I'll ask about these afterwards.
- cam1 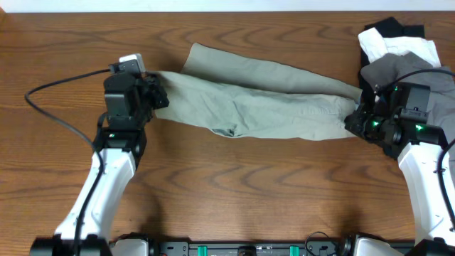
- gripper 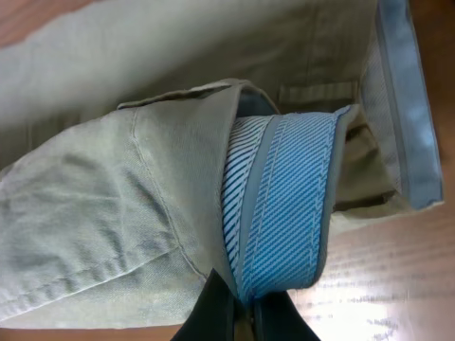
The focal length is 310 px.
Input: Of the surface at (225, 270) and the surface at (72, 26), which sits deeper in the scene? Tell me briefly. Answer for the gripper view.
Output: That would be the surface at (72, 26).
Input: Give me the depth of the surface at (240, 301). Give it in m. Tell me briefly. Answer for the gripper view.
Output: It's about 0.067 metres away.
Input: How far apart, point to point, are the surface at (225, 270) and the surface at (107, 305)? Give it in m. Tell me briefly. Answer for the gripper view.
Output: About 0.199 metres apart.
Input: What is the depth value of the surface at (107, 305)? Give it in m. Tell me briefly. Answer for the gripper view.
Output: The camera is 0.238 metres from the surface at (107, 305).
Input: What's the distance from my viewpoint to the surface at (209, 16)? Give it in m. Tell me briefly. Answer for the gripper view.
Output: Maybe 0.237 metres.
